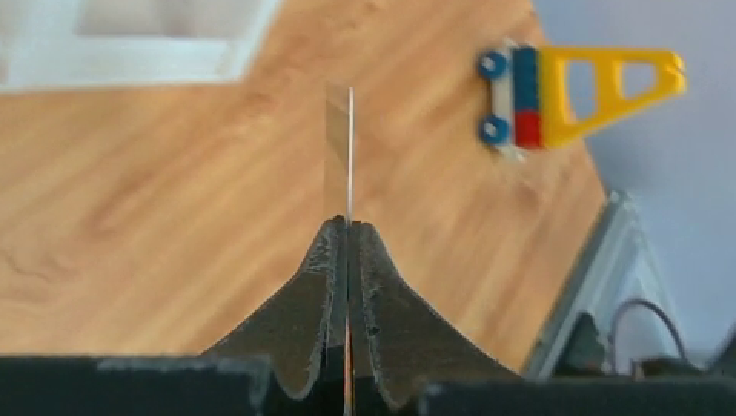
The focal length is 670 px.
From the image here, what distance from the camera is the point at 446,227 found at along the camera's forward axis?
1.892ft

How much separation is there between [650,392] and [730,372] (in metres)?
0.390

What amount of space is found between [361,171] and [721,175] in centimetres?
52.1

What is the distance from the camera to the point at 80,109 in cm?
34.1

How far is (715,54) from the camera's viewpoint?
0.713 meters

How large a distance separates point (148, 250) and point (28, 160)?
80 millimetres

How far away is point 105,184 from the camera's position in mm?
349

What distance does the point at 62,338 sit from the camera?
1.082ft

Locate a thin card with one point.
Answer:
(340, 143)

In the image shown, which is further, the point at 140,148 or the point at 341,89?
the point at 341,89

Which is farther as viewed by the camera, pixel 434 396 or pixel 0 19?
pixel 0 19

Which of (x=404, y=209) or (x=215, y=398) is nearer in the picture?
(x=215, y=398)

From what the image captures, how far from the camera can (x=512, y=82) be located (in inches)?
24.42

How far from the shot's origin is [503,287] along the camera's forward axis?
635 mm

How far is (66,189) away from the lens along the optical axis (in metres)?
0.334

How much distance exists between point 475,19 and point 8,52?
46.2 cm

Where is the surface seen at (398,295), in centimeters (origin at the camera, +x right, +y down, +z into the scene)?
(0.5, 1.3, 10.1)

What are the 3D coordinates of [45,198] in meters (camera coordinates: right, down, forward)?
(-0.160, -0.005, 0.326)
